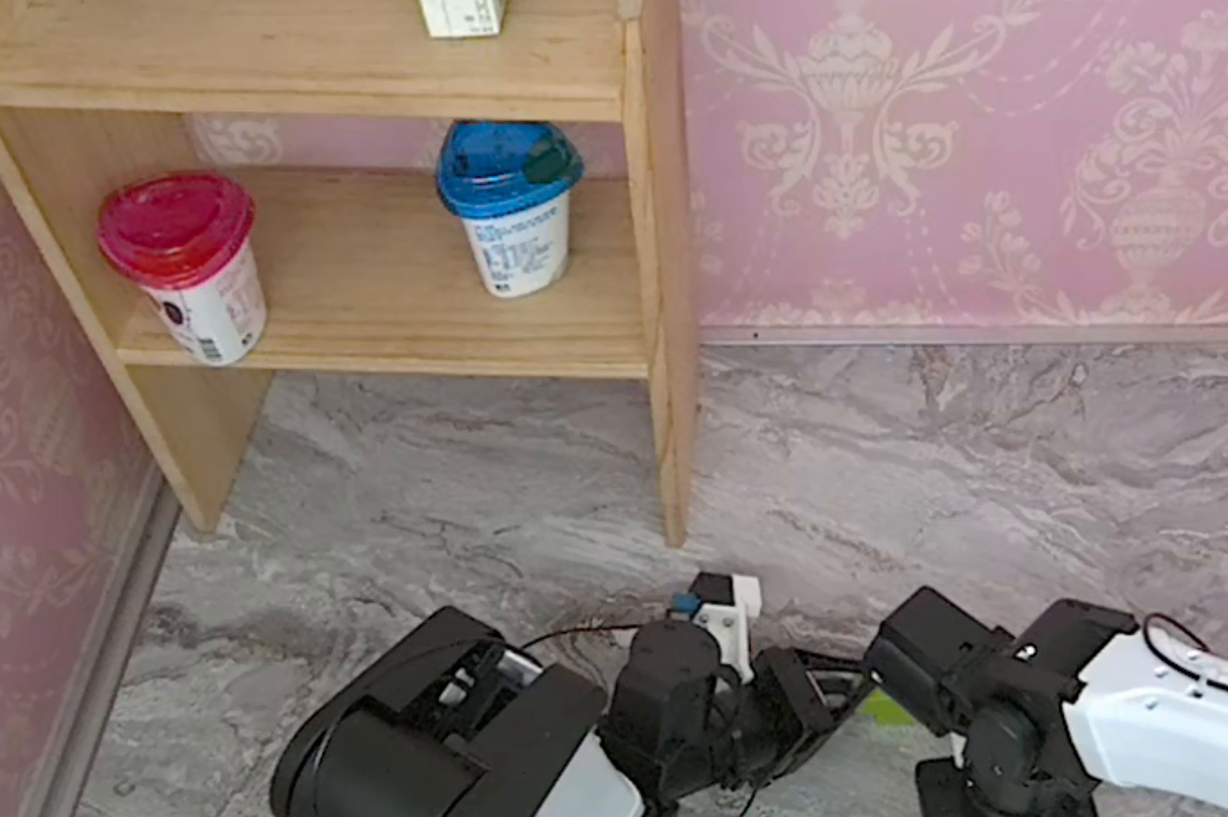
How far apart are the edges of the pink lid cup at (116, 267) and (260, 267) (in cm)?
8.5
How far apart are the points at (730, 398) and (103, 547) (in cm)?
54.1
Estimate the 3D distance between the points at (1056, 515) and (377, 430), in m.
0.586
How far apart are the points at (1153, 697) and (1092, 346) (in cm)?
67.2
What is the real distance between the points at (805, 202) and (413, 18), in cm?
43.9
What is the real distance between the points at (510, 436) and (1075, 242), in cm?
52.7
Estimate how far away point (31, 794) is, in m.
1.000
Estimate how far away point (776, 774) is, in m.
0.923
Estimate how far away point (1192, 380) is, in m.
1.197
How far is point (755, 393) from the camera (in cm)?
119.2
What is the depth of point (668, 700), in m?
0.795
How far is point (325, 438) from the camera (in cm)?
116.3
